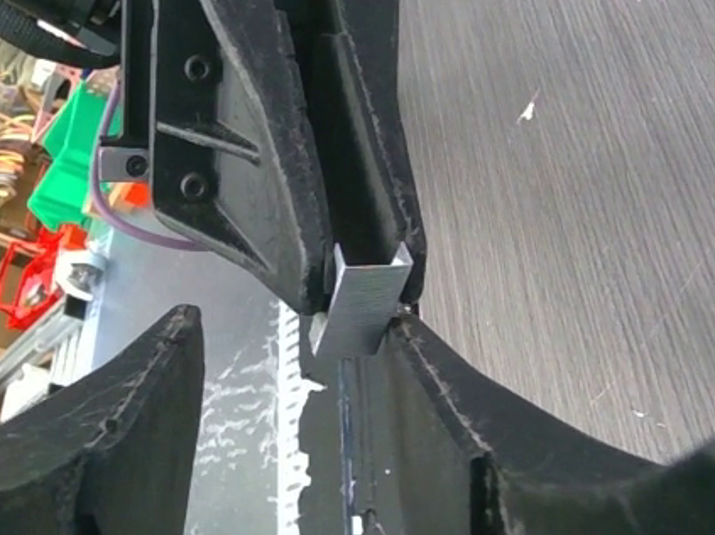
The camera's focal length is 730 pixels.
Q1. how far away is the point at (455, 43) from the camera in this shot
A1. 513 mm.

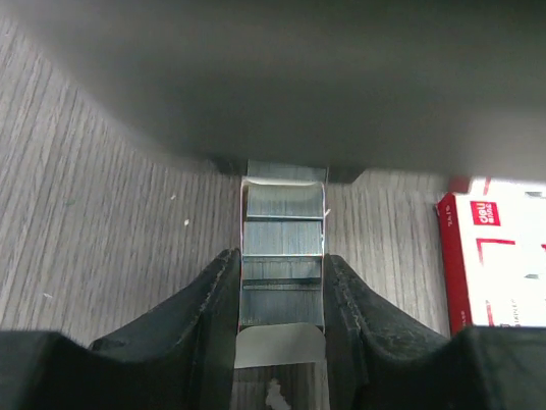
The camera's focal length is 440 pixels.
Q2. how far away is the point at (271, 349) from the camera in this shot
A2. 138 mm.

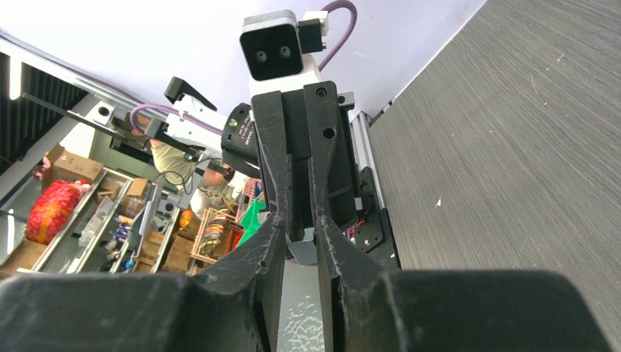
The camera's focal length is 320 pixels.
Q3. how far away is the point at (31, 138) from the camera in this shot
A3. 3874 mm.

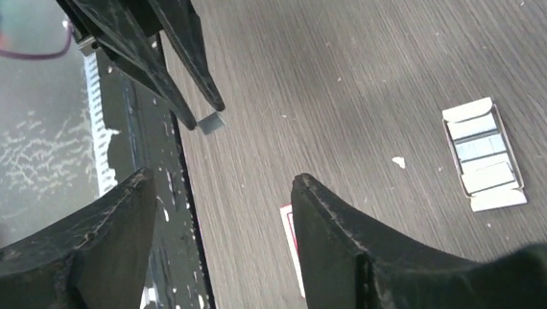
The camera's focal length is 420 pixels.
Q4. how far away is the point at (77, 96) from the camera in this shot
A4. 524 mm.

